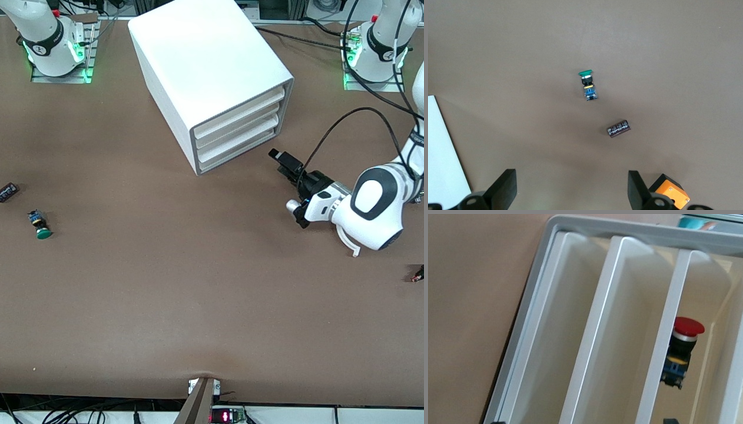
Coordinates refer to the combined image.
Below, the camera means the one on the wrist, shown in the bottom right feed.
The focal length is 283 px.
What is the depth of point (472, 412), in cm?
26.4
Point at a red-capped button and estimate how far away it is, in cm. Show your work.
Position in the image: (683, 352)
Opposite edges: (672, 386), (691, 319)
Apparent size = sqrt((691 - 672)**2 + (386 - 319)**2) = 70 px
Actual size ~ 7.9 cm
Distance = focal length * actual size / apparent size = 283 * 7.9 / 70 = 31.9 cm
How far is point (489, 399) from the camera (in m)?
0.285
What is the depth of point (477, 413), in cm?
27.3
